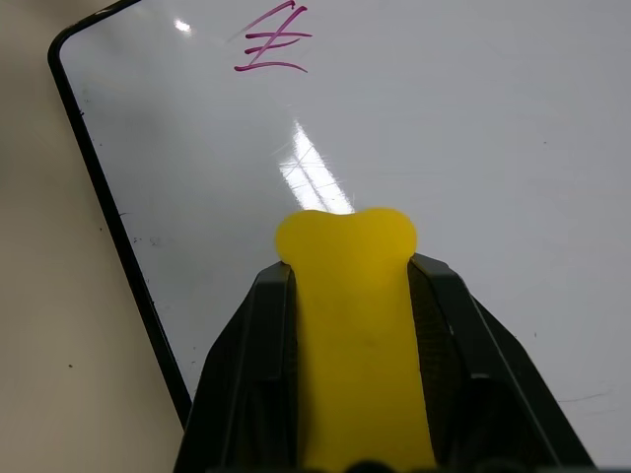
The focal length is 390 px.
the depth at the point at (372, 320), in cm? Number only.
8.6
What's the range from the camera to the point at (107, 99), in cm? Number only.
14.2
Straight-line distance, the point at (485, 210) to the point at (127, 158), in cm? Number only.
11.9
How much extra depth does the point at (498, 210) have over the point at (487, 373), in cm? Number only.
5.5
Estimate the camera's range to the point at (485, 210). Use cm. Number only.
11.5
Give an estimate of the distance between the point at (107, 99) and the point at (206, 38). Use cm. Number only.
4.3
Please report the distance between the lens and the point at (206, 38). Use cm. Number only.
14.7
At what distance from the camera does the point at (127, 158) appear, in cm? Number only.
13.4
